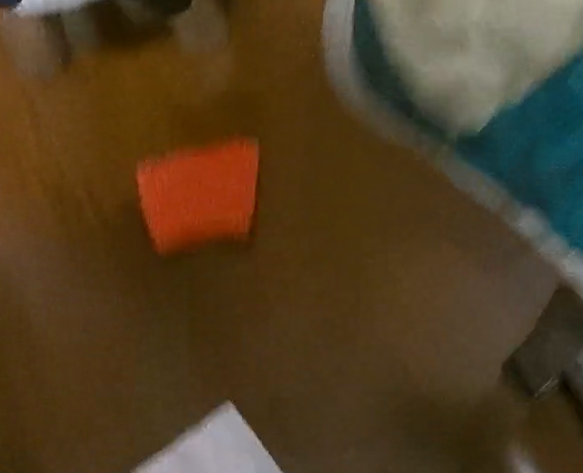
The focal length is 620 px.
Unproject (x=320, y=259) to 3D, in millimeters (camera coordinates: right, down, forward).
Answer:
(22, 17, 461)

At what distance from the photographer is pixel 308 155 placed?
0.51 meters

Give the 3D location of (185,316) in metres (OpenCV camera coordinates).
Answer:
(-0.077, 0.058, 0.447)

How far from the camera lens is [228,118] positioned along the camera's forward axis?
534mm

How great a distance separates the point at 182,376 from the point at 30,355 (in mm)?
128

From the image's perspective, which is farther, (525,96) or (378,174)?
(378,174)

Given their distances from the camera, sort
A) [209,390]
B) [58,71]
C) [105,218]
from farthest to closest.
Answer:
1. [58,71]
2. [105,218]
3. [209,390]

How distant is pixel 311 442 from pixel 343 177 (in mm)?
212

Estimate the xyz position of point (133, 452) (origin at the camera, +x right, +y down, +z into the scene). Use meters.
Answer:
(-0.109, 0.149, 0.400)

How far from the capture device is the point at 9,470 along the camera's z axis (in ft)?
1.32

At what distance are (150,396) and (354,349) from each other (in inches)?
5.84

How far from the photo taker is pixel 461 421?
1.279 ft

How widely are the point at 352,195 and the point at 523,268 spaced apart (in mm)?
144

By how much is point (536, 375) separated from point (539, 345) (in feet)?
0.08

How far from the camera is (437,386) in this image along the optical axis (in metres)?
0.40

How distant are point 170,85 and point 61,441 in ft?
1.09

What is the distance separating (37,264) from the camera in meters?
0.48

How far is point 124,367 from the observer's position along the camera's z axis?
433 millimetres

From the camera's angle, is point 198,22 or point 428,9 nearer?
point 428,9

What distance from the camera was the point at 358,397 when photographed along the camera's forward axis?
0.41 meters

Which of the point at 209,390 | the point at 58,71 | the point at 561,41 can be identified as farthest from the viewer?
the point at 58,71

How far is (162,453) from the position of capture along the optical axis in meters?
0.40

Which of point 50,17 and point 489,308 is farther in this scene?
point 50,17
